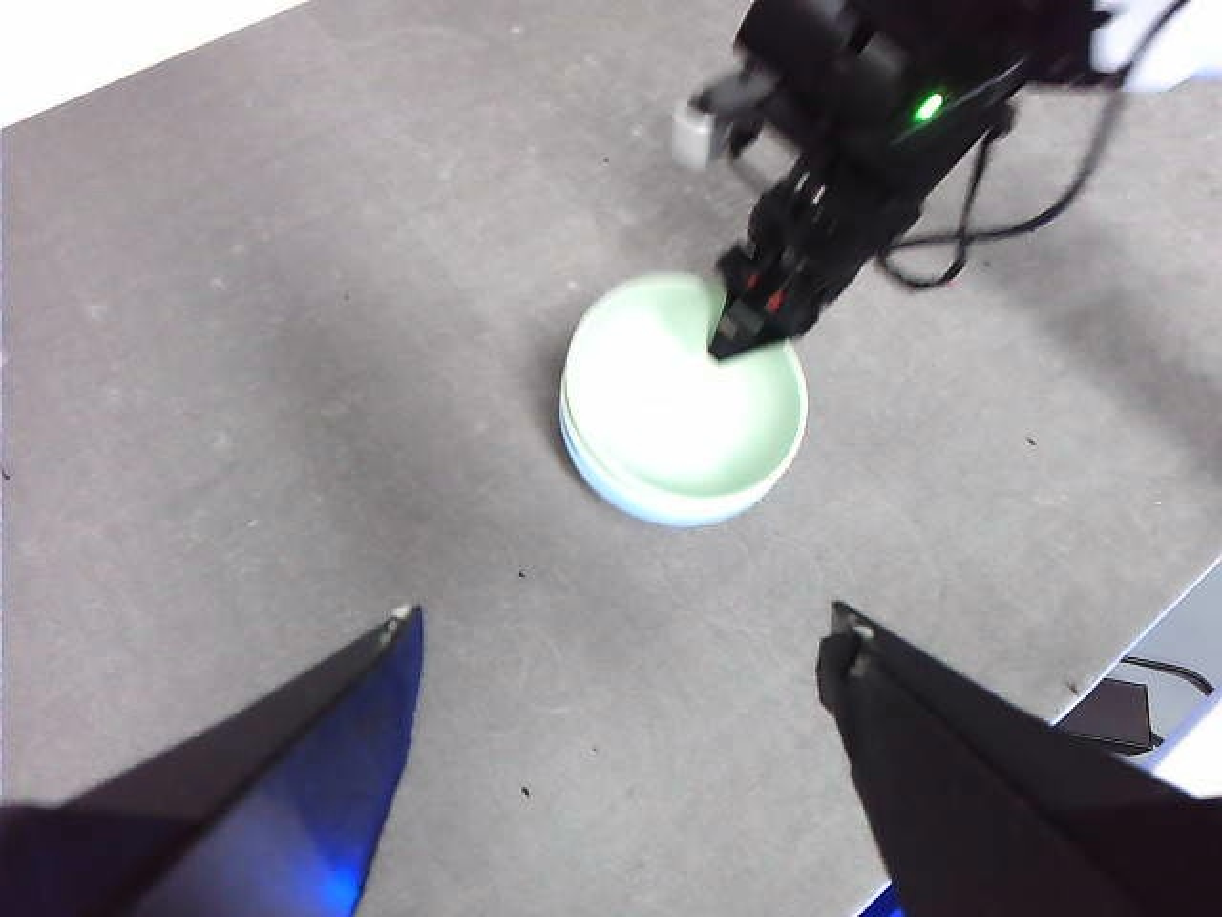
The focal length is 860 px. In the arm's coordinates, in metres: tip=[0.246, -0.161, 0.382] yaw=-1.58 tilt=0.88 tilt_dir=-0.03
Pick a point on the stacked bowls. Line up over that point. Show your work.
Stacked bowls: at (686, 396)
Where the gripper would land: (612, 863)
Offset right in the image ≈ 0.043 m
Offset up in the image ≈ 0.241 m
Image right, in the arm's axes = (cos(yaw), sin(yaw)) = (cos(-1.58), sin(-1.58)) = (-0.009, -1.000)
Image up, in the arm's axes = (-sin(yaw), cos(yaw)) = (1.000, -0.009)
Move = offset right · image right + offset up · image up = 0.043 · (-0.009, -1.000) + 0.241 · (1.000, -0.009) = (0.241, -0.045) m
Target = tip + move = (0.246, -0.161) + (0.241, -0.045) = (0.487, -0.206) m
Length of the move = √(0.241² + (-0.045)²) = 0.245 m
Lined up already (within 0.02 m)? 0.245 ≥ 0.02, so no
